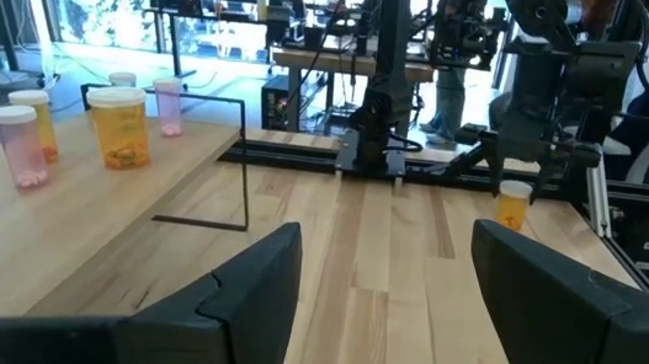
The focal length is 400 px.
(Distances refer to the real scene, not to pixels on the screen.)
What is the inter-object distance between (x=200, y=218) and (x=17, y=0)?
14.511 feet

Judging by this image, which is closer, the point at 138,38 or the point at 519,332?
the point at 519,332

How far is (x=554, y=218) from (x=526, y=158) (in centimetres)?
23.0

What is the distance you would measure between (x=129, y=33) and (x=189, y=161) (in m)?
4.483

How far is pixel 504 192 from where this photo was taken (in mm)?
552

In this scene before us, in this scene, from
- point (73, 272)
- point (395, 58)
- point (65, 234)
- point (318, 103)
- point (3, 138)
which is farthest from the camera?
point (318, 103)

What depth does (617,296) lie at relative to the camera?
0.061m

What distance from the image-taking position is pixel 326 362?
0.372m

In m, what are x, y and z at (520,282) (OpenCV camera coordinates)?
(0.040, 0.020, 0.079)

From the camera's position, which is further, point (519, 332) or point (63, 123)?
point (63, 123)

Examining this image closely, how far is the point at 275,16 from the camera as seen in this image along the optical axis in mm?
3382

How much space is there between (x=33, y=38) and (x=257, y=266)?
4.933m

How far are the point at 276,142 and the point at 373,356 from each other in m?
0.534

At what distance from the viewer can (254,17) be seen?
361.5cm

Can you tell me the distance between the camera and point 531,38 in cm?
48.0

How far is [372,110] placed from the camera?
67.6cm

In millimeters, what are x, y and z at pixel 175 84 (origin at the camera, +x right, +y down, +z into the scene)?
(-158, -105, 433)

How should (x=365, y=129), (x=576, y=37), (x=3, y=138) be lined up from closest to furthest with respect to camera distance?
(x=3, y=138)
(x=576, y=37)
(x=365, y=129)

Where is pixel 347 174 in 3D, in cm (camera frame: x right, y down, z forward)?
(4.4, -1.5, 72.2)

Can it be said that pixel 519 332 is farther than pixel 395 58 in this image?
No

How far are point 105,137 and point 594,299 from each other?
38.4 centimetres

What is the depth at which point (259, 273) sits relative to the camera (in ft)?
0.247

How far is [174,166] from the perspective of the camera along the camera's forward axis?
1.262 ft
